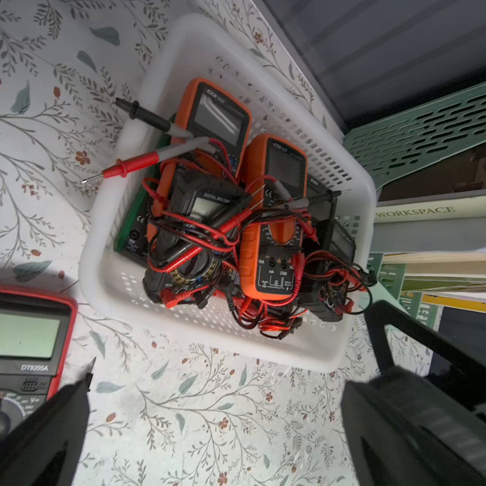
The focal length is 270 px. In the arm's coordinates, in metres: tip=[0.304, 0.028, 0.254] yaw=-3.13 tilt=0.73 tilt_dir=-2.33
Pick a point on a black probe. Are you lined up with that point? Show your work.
Black probe: at (146, 115)
Spot straight below the gripper: (118, 318)
Offset right in the image ≈ 0.018 m
Offset up in the image ≈ 0.147 m
Image right, in the arm's axes = (cos(yaw), sin(yaw)) = (cos(-3.13), sin(-3.13)) = (-1.000, -0.012)
Image up, in the arm's axes = (-sin(yaw), cos(yaw)) = (0.012, -1.000)
Move = offset right × image right + offset up × image up = 0.018 × (-1.000, -0.012) + 0.147 × (0.012, -1.000) = (-0.016, -0.147) m
New position = tip + move = (0.304, 0.028) + (-0.016, -0.147) = (0.288, -0.119) m
Distance to move = √((-0.016)² + (-0.147)²) = 0.148 m
Lined up (within 0.02 m)? 0.148 ≥ 0.02, so no
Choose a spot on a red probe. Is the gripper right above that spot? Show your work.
Red probe: at (133, 163)
Spot straight below the gripper: (118, 318)
Offset right in the image ≈ 0.007 m
Offset up in the image ≈ 0.110 m
Image right, in the arm's axes = (cos(yaw), sin(yaw)) = (cos(-3.13), sin(-3.13)) = (-1.000, -0.012)
Image up, in the arm's axes = (-sin(yaw), cos(yaw)) = (0.012, -1.000)
Move = offset right × image right + offset up × image up = 0.007 × (-1.000, -0.012) + 0.110 × (0.012, -1.000) = (-0.006, -0.110) m
New position = tip + move = (0.304, 0.028) + (-0.006, -0.110) = (0.298, -0.082) m
Distance to move = √((-0.006)² + (-0.110)²) = 0.110 m
Lined up (within 0.02 m)? 0.110 ≥ 0.02, so no
